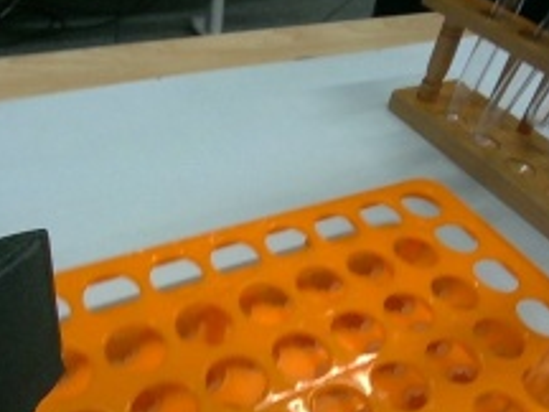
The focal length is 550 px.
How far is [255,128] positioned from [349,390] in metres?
0.223

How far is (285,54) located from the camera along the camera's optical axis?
1.625 ft

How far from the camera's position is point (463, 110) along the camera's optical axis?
38.5 cm

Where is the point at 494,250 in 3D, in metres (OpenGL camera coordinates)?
(0.088, -0.018, -0.221)

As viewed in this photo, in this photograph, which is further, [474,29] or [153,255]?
[474,29]

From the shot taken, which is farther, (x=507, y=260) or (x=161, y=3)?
(x=161, y=3)

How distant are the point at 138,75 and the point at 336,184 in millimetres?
199

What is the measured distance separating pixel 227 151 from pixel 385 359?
19.1 centimetres

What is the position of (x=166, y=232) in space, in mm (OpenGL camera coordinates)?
(-53, -13, -273)

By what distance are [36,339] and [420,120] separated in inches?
13.26

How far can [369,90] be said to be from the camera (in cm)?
42.2

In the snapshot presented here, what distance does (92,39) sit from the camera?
1.779m

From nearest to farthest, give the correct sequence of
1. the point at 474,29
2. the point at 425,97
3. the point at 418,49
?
1. the point at 474,29
2. the point at 425,97
3. the point at 418,49

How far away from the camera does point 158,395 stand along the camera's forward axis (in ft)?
0.512

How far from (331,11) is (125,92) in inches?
80.82

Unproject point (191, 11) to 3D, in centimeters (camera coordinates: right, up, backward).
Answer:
(-30.1, 70.9, -205.0)

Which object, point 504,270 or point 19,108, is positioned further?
point 19,108

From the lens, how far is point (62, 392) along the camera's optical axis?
0.150m

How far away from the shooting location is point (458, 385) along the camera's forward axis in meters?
0.169

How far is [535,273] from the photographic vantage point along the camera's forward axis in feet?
0.698

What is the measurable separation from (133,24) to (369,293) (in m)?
1.891

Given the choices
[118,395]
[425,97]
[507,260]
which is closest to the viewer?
[118,395]

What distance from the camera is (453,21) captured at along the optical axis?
1.108 ft
